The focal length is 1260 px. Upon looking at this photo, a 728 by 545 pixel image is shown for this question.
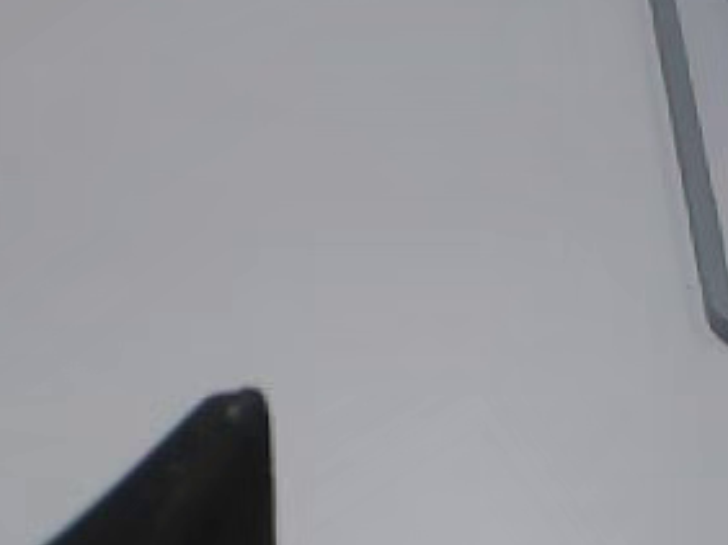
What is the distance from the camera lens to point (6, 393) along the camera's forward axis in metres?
0.40

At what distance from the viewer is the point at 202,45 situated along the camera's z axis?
475mm

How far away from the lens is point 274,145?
1.451 feet

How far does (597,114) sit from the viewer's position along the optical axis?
429 millimetres

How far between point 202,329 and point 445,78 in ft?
0.41

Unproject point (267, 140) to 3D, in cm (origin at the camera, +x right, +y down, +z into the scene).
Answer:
(-3.4, -4.6, 44.4)

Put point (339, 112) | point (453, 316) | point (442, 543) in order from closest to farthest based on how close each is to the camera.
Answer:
point (442, 543), point (453, 316), point (339, 112)

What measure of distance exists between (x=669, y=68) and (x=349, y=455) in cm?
17.5

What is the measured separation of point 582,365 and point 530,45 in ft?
0.44

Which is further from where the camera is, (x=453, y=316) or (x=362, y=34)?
(x=362, y=34)

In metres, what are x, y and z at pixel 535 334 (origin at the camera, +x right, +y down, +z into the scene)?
(0.052, 0.019, 0.385)

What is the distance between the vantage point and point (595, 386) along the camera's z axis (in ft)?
1.22

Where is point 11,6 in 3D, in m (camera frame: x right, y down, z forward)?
(-0.136, -0.104, 0.503)

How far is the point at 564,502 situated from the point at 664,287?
0.251ft

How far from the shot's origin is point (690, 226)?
0.39 metres

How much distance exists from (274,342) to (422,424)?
55 mm

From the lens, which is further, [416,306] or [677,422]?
[416,306]

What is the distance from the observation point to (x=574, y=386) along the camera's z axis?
1.224 ft

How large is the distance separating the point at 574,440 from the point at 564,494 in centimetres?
1.6

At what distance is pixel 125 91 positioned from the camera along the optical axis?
46.8cm

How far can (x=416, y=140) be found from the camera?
0.43 metres

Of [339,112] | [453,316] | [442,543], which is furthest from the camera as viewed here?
[339,112]

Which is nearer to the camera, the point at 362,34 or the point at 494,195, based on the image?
the point at 494,195
